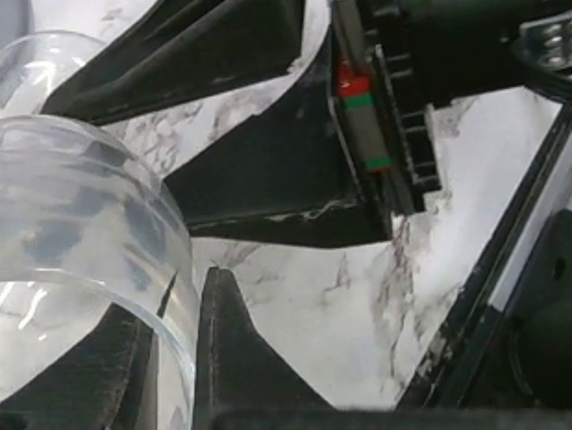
Which of pixel (424, 301) or pixel (480, 417) is the shorter distance from the camera? Answer in a sentence. Pixel (480, 417) sits closer.
How far does the camera sit from pixel (39, 303)? Answer in a sentence. Its depth is about 14.9 centimetres.
What is the distance between the camera and pixel (374, 128)? Tell me briefly. 19.9 centimetres or so.
Give the 3D distance separating pixel (39, 303) and pixel (232, 236). Tell me briefly. About 9.1 centimetres, straight-line.
At what distance from the camera does pixel (304, 234) appear? Tell me briefly. About 22.9 centimetres.
Tell me the distance from the camera to pixel (232, 236). Tell me briefly. Looks like 23.3 centimetres.
Guess how far pixel (239, 173) is from the lens. Answer in a sentence. Its depth is about 23.3 centimetres.
